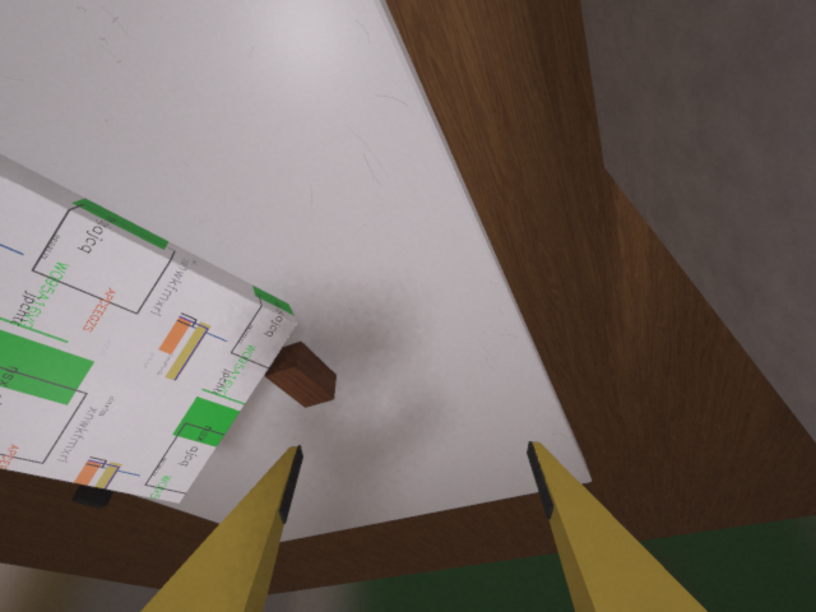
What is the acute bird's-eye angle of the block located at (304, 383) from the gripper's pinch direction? About 67°.
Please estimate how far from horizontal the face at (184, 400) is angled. About 33°.
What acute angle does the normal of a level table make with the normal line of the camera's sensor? About 46°.
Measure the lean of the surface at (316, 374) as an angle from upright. About 1°.
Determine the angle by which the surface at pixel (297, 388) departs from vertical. About 90°.
